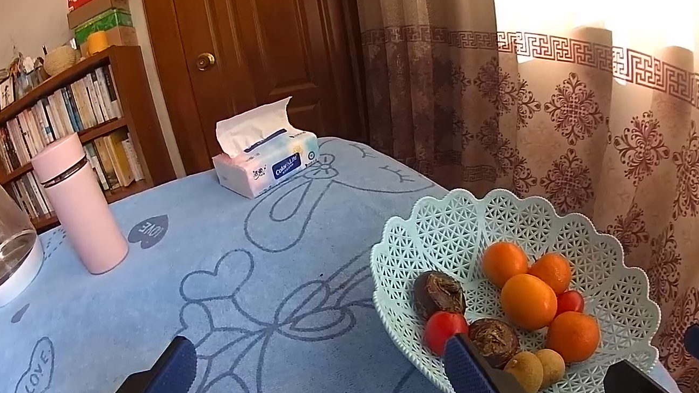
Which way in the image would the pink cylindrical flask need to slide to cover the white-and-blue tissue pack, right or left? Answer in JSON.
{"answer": "right"}
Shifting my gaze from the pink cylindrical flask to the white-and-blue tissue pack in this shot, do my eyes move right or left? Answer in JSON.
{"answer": "right"}
